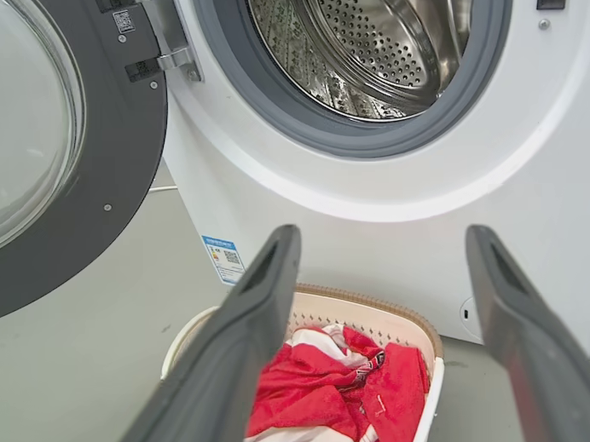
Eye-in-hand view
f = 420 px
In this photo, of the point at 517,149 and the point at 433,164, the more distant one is the point at 433,164.
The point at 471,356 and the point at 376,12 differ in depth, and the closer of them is the point at 471,356.
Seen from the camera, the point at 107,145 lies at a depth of fifty-one centimetres.
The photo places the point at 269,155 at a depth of fifty-eight centimetres.
